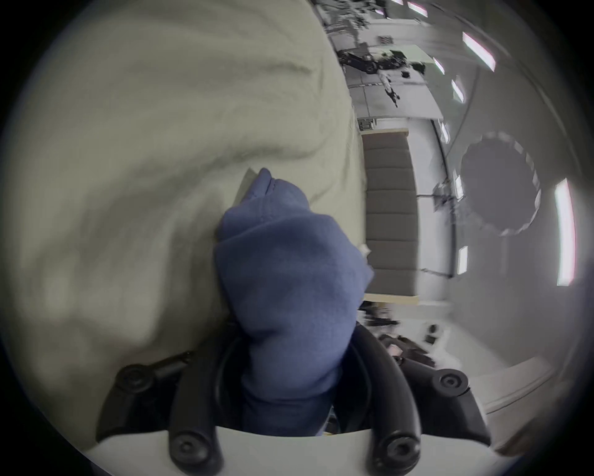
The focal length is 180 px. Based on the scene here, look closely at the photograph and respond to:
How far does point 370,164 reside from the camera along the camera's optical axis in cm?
105.2

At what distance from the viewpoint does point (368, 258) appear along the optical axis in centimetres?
97.6

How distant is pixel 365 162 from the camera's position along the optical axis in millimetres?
1069

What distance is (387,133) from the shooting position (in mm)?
1033

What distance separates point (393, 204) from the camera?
0.955 m

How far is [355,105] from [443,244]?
5.424 metres

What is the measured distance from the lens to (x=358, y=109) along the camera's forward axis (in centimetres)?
226.0

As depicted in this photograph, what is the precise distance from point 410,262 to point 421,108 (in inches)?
105.60

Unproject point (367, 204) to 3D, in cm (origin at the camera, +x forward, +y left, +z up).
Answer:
(102.6, -43.6, 21.1)

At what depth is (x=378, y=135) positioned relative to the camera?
1059mm

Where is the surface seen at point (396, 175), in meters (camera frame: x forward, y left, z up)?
(0.969, -0.639, 0.407)

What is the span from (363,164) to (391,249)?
520mm

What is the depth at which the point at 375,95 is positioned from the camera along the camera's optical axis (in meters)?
2.160

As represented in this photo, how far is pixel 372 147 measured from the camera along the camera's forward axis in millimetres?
1065

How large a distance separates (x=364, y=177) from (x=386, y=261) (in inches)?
19.78

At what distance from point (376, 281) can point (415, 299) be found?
26.7 centimetres

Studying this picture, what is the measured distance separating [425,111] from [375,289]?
2831 mm

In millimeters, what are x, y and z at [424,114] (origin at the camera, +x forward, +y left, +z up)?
(1739, -1934, 1879)
